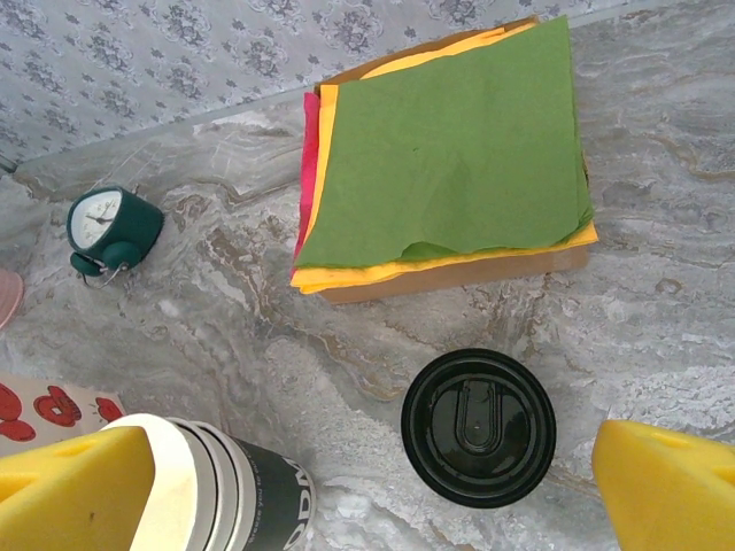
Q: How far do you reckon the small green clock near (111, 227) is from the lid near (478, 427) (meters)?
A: approx 0.41 meters
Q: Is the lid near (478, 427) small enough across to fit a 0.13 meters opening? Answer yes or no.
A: Yes
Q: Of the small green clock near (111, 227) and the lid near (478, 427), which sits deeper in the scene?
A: The small green clock lies farther out.
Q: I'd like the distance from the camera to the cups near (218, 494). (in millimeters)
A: 215 millimeters from the camera.
